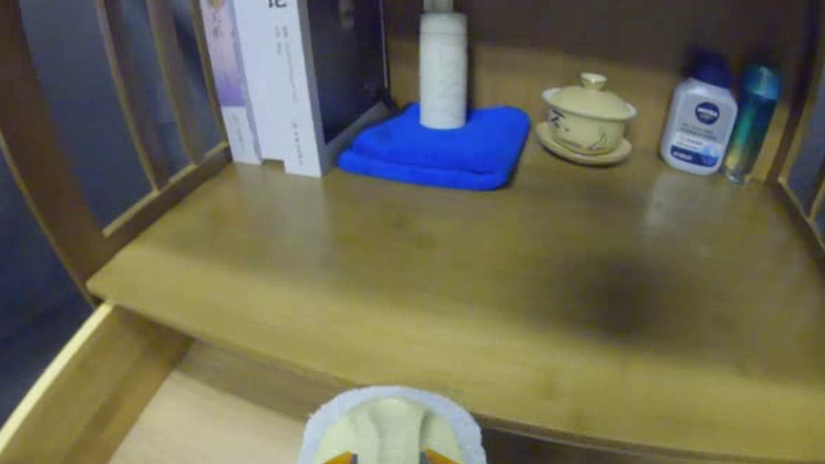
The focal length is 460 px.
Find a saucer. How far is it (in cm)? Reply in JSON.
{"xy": [618, 153], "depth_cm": 36.0}
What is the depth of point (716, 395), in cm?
18.3
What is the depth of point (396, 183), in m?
0.357
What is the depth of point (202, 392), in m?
0.337
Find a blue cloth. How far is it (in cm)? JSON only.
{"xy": [468, 157], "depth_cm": 34.1}
